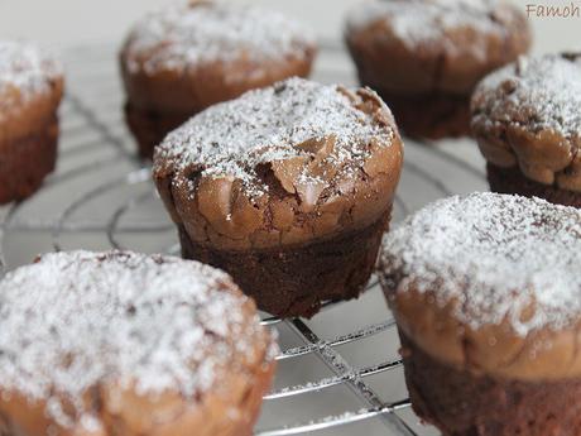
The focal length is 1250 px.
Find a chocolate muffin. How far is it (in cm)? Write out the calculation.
Location: (284, 190)
Opposite edges: (163, 200), (398, 180)
Size in pixels = √((398 - 163)² + (200 - 180)²) = 236 px
Real size ≈ 6.7 cm
Depth = focal length × real size / size in pixels = 1250 × 6.7 / 236 = 35.5 cm
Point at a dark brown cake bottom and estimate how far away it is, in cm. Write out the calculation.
Location: (298, 269)
Opposite edges: (185, 257), (374, 264)
Size in pixels = √((374 - 185)² + (264 - 257)²) = 189 px
Real size ≈ 5.5 cm
Depth = focal length × real size / size in pixels = 1250 × 5.5 / 189 = 36.4 cm
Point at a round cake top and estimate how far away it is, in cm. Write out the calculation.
Location: (281, 134)
Opposite edges: (157, 152), (392, 119)
Size in pixels = √((392 - 157)² + (152 - 119)²) = 237 px
Real size ≈ 6.8 cm
Depth = focal length × real size / size in pixels = 1250 × 6.8 / 237 = 35.9 cm
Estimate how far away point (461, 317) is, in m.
0.30
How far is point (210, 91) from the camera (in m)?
0.43
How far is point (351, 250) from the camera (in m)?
0.36
